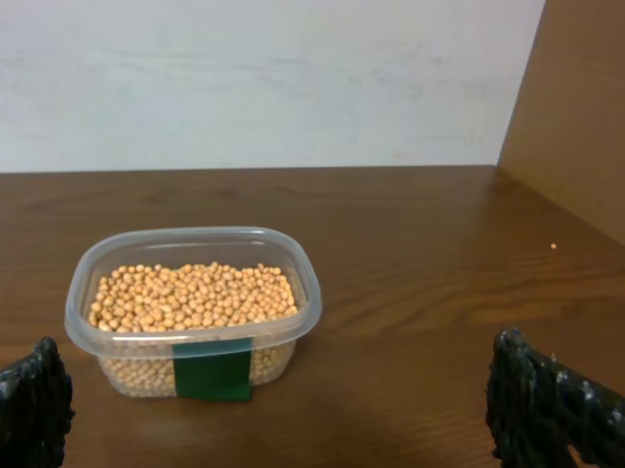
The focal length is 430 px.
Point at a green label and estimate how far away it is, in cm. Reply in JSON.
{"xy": [212, 374], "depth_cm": 25.9}
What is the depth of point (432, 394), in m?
0.294
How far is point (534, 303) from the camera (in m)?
0.385
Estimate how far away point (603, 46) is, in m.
0.513
